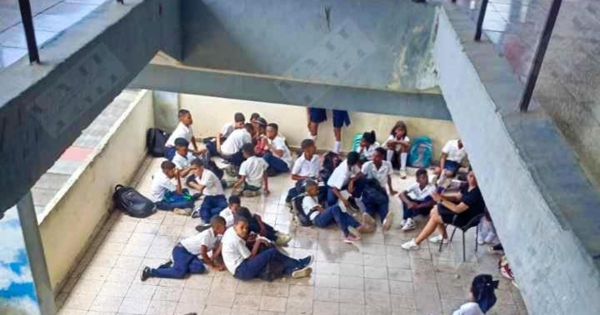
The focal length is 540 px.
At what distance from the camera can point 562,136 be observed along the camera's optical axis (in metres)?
1.97

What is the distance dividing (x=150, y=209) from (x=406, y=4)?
4694mm

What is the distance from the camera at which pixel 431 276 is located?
20.9 ft

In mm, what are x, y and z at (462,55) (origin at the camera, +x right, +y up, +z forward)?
(819, 516, 2746)

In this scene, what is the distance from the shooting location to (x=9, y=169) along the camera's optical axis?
2016 mm

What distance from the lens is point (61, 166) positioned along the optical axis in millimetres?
7266

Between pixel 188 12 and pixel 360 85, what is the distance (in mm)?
1341

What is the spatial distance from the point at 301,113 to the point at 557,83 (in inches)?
245

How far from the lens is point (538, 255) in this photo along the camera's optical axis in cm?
160

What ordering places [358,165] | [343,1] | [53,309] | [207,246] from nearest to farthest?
[343,1]
[53,309]
[207,246]
[358,165]

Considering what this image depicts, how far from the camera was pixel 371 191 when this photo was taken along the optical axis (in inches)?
286

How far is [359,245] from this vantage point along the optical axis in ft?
22.4

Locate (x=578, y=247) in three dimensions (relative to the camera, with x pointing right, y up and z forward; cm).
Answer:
(70, -23, 138)

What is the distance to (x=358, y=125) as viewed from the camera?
28.4ft

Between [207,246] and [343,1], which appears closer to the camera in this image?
[343,1]

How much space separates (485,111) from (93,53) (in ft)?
5.87

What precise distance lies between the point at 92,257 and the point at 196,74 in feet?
10.4

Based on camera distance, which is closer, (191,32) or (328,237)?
(191,32)

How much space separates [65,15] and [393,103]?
8.19 ft

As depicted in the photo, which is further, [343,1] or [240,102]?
[240,102]

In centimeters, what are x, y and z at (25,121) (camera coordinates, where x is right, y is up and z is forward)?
(-105, 14, 209)

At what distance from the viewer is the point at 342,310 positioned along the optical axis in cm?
582

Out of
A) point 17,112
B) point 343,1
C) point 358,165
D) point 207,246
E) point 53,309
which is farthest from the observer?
point 358,165
